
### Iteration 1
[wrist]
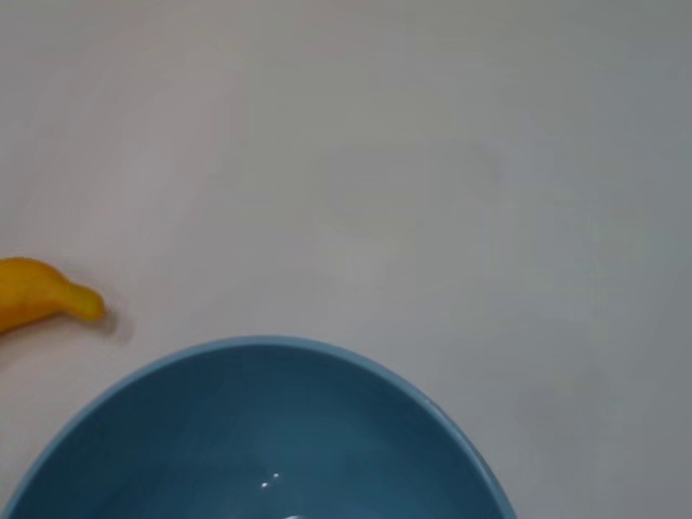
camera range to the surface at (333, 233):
34 cm
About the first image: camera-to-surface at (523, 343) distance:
30 cm

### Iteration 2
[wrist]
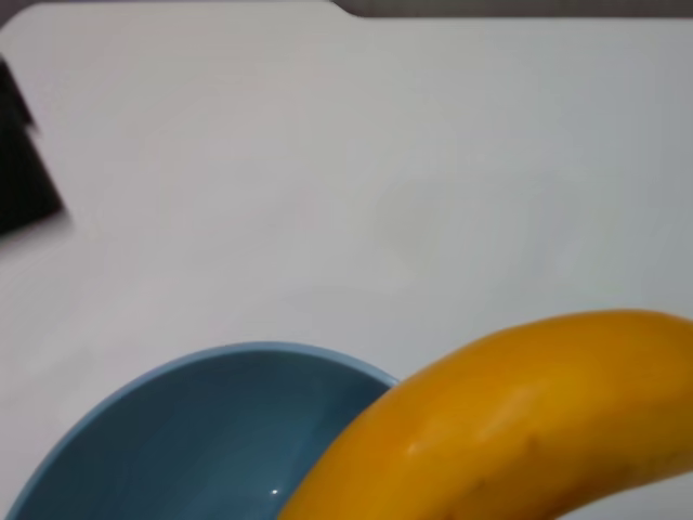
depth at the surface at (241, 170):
39 cm
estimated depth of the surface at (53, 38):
53 cm
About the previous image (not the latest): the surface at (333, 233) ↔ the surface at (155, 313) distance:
10 cm
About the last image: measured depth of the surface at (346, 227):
35 cm

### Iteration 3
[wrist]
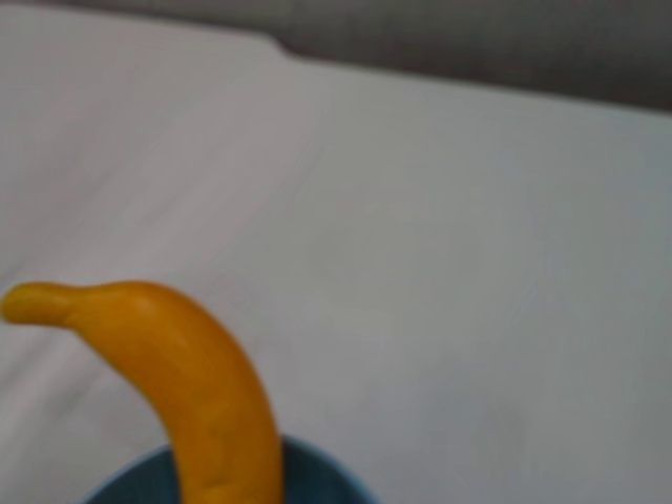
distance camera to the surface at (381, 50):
52 cm
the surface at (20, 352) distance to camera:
36 cm
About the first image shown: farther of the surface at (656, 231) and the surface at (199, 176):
the surface at (199, 176)
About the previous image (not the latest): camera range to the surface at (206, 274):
35 cm
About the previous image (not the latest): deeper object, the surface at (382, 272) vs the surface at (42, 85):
the surface at (42, 85)
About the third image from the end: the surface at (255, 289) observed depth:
33 cm
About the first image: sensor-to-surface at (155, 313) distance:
34 cm
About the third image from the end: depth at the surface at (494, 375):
30 cm
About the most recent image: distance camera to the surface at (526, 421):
31 cm
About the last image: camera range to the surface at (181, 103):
47 cm
